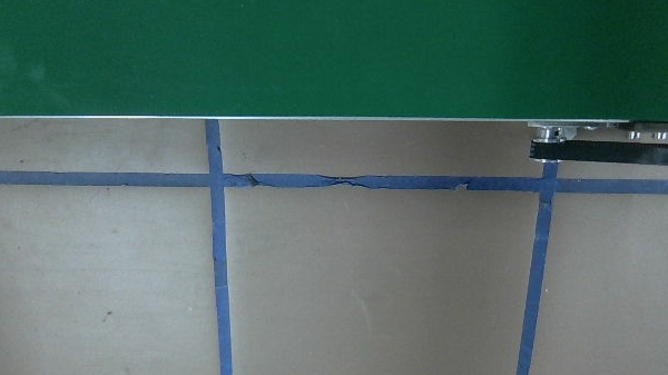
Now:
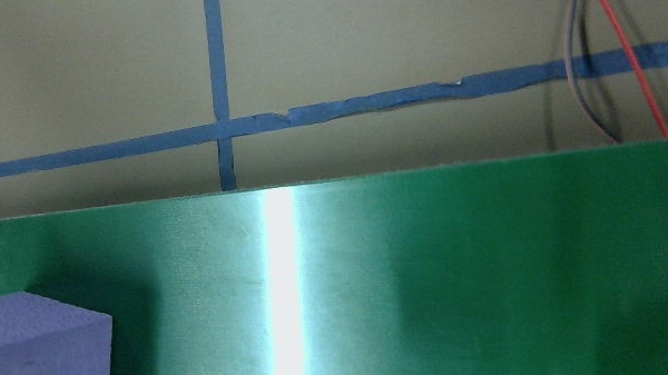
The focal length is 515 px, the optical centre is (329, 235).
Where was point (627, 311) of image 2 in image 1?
out of view
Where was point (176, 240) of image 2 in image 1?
out of view
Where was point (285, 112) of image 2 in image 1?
out of view
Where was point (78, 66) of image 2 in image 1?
out of view
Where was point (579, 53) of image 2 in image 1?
out of view
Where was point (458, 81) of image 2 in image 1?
out of view
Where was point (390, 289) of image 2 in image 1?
out of view
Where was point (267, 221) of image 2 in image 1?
out of view
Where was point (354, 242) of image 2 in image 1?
out of view
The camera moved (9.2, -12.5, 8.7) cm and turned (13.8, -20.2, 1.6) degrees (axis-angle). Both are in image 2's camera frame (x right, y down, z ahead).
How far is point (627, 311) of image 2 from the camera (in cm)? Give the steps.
Same point in image 1: out of view, so can't triangulate
Depth ≈ 15.7 cm
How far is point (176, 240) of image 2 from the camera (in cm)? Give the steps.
Same point in image 1: out of view, so can't triangulate
Depth ≈ 22.0 cm
